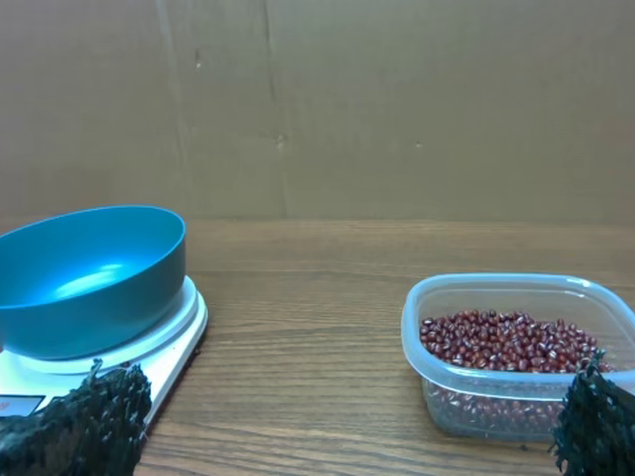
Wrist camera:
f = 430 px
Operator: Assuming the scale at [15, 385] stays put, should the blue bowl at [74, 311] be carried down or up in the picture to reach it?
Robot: down
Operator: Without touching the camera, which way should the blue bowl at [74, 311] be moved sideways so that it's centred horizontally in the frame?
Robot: right
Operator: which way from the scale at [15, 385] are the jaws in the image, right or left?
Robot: right
